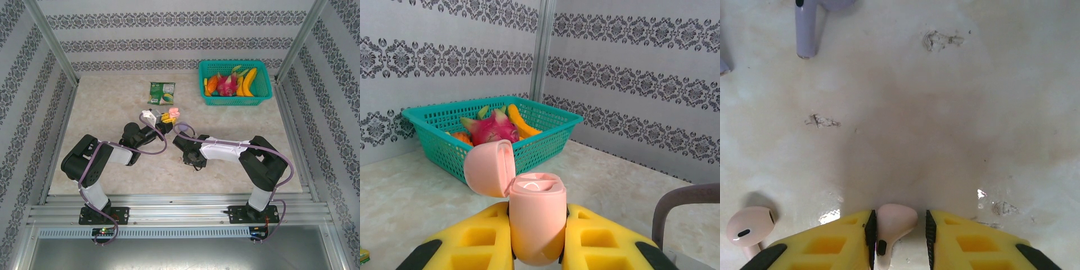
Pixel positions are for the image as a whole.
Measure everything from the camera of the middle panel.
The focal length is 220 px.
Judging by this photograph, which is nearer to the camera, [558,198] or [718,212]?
[558,198]

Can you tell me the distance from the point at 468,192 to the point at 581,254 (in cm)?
36.8

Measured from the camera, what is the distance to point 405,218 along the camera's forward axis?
1.053 feet

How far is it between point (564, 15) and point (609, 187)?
0.554m

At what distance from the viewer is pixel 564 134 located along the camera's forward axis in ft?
1.747

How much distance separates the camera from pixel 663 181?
1.735ft

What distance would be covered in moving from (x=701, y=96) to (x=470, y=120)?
1.858ft

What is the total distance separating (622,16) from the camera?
2.006ft

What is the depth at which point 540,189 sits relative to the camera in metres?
0.081

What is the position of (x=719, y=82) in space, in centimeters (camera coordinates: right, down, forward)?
(44.2, -13.1, 52.7)

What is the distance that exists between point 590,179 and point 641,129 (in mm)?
274

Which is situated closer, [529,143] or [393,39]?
[529,143]

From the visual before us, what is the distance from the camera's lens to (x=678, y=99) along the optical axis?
582 millimetres

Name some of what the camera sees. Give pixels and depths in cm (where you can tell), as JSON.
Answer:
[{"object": "table", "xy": [399, 197], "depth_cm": 36.2}, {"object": "open pink charging case", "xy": [537, 216], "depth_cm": 6.9}, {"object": "fruit basket", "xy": [546, 141]}]

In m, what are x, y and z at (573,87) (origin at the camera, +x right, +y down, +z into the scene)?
(0.124, -0.167, 0.747)

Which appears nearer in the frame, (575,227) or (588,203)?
(575,227)

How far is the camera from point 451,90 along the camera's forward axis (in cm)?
54.5

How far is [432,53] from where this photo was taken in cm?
47.7
